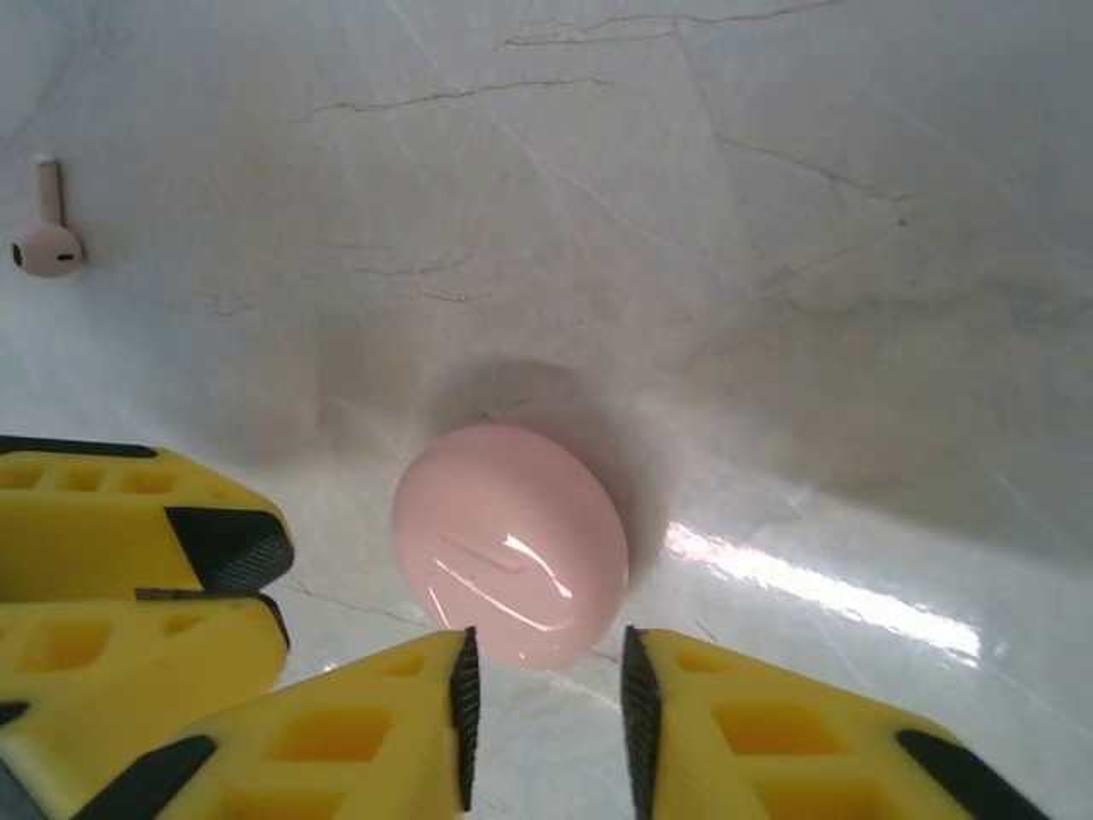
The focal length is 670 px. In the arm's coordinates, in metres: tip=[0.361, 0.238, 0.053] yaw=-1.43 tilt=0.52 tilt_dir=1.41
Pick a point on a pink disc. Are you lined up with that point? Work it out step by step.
Pink disc: at (509, 538)
Spot straight below the gripper: (629, 565)
Error right in the image ≈ -0.019 m
Error up in the image ≈ 0.004 m
Image right, in the arm's axes = (cos(yaw), sin(yaw)) = (cos(-1.43), sin(-1.43)) = (0.140, -0.990)
Image up, in the arm's axes = (-sin(yaw), cos(yaw)) = (0.990, 0.140)
Move = error right · image right + error up · image up = -0.019 · (0.140, -0.990) + 0.004 · (0.990, 0.140) = (0.001, 0.019) m
New position = tip + move = (0.361, 0.238) + (0.001, 0.019) = (0.362, 0.257) m
Distance to move = √(0.001² + 0.019²) = 0.019 m
Lined up (within 0.02 m)? 0.019 < 0.02, so yes
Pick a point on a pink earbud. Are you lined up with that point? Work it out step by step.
Pink earbud: at (46, 248)
Spot straight below the gripper: (629, 565)
Error right in the image ≈ -0.175 m
Error up in the image ≈ 0.050 m
Image right, in the arm's axes = (cos(yaw), sin(yaw)) = (cos(-1.43), sin(-1.43)) = (0.140, -0.990)
Image up, in the arm's axes = (-sin(yaw), cos(yaw)) = (0.990, 0.140)
Move = error right · image right + error up · image up = -0.175 · (0.140, -0.990) + 0.050 · (0.990, 0.140) = (0.025, 0.180) m
New position = tip + move = (0.361, 0.238) + (0.025, 0.180) = (0.386, 0.418) m
Distance to move = √(0.025² + 0.180²) = 0.182 m
Lined up (within 0.02 m)? 0.182 ≥ 0.02, so no
